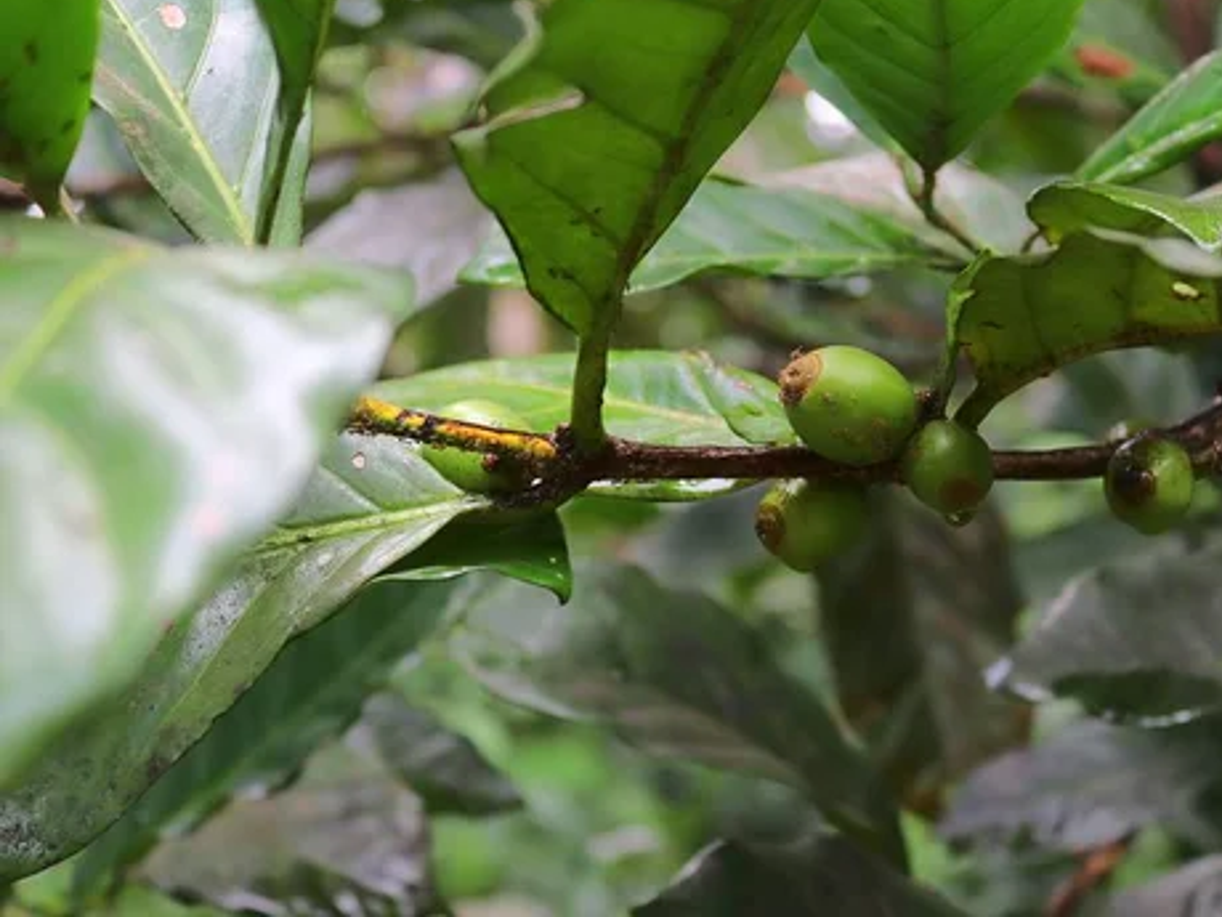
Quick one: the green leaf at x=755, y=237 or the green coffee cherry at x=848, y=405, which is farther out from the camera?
Comparing the green coffee cherry at x=848, y=405 with the green leaf at x=755, y=237, the object at greater depth is the green leaf.
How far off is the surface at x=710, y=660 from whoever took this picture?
The camera sees the surface at x=710, y=660 at a depth of 40.4 centimetres.
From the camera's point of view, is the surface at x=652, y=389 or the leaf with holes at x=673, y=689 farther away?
Checking the leaf with holes at x=673, y=689 against the surface at x=652, y=389, the farther from the camera turns out to be the leaf with holes at x=673, y=689.
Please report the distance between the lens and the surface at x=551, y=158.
From where the picture was taken, the surface at x=551, y=158 is about 24.7 centimetres away.
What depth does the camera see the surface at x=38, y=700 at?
The z-distance from the camera to the surface at x=38, y=700 is 18.8 centimetres.
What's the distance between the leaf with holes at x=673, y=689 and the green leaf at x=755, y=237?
The distance from the leaf with holes at x=673, y=689 to the green leaf at x=755, y=237 is 10.2 centimetres.
